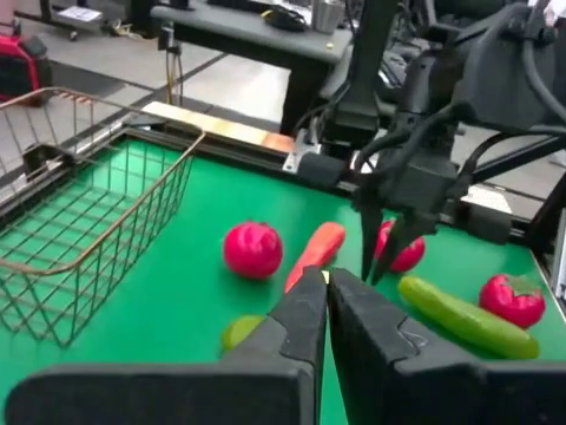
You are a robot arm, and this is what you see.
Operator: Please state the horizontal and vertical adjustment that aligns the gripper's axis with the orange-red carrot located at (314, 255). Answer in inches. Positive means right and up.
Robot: (1, -6)
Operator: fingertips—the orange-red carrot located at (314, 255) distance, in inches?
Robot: 14
